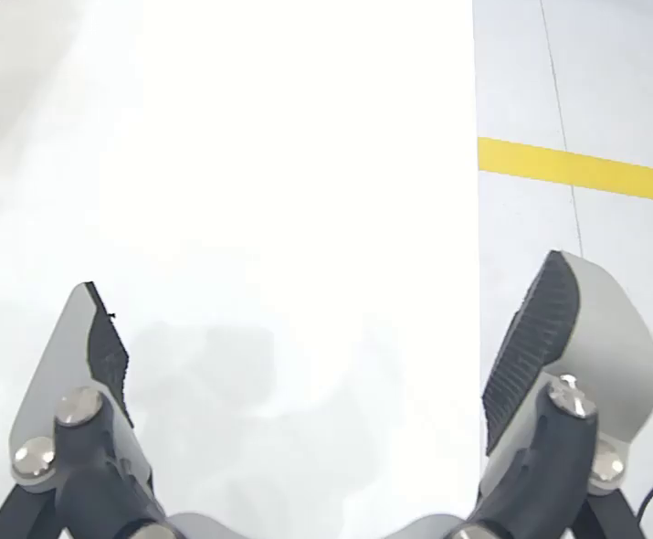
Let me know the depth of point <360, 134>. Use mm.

about 292 millimetres

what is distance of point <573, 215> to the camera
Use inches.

about 39 inches

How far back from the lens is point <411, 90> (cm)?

about 31 centimetres

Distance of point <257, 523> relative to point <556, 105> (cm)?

about 122 centimetres

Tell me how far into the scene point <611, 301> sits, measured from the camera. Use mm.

about 81 millimetres

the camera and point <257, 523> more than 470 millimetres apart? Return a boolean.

false

